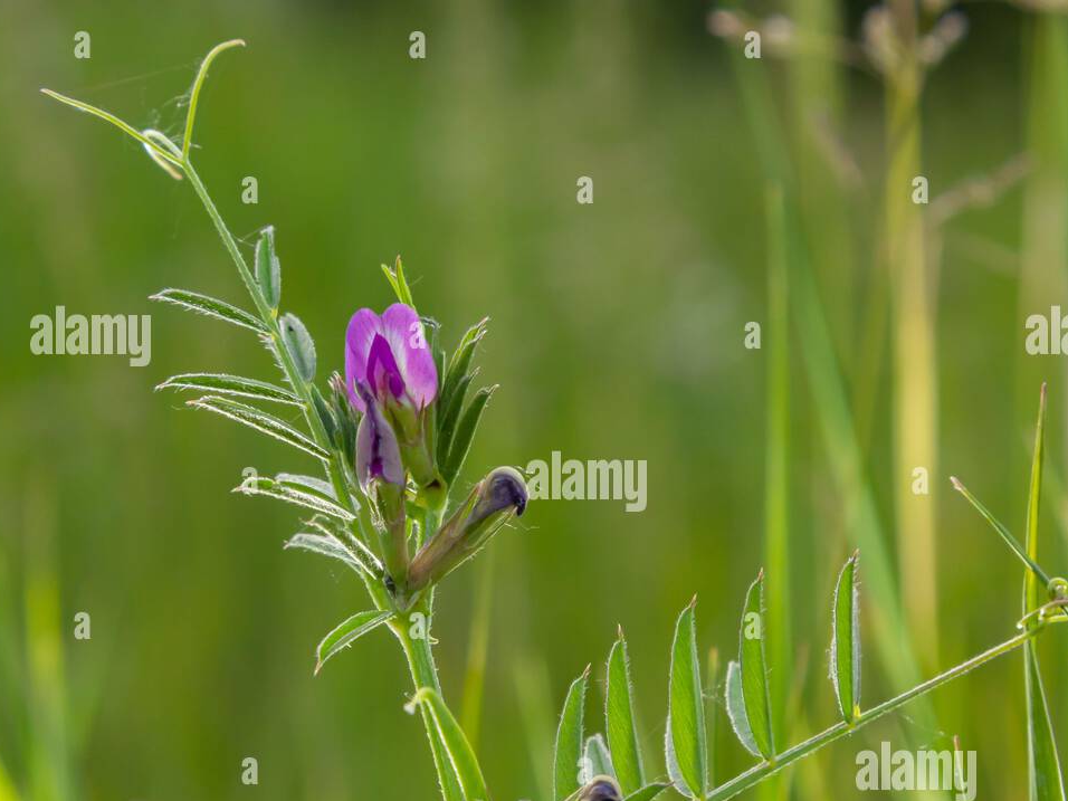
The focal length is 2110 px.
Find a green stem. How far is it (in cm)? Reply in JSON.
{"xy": [752, 779], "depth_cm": 21.2}
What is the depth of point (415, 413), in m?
0.210
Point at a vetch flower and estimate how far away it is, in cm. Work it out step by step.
Position in the image: (383, 486)
Edge pixels: (366, 385), (399, 585)
Size in pixels = sqrt((399 - 366)**2 + (585 - 385)**2) = 203 px
True size ~ 2.0 cm
Depth = focal length * true size / size in pixels = 2110 * 2.0 / 203 = 20.8 cm
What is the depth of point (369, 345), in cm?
21.1
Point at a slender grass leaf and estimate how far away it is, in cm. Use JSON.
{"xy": [1046, 778], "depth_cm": 21.6}
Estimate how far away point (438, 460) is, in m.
0.213
